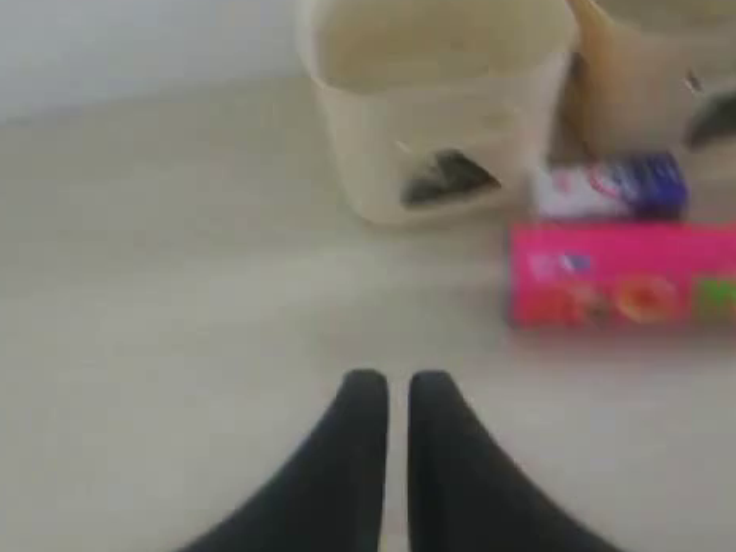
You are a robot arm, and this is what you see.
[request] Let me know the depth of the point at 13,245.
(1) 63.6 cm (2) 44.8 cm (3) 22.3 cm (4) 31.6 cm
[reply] (1) 63.6 cm
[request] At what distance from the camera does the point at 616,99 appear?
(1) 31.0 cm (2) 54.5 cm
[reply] (2) 54.5 cm
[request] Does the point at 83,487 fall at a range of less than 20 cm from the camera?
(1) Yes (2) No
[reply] (2) No
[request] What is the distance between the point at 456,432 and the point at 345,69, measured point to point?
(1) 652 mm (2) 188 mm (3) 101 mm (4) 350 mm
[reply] (1) 652 mm
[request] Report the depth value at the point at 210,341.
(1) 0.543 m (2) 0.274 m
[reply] (1) 0.543 m
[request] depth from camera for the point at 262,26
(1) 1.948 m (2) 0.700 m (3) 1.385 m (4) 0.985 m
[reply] (2) 0.700 m
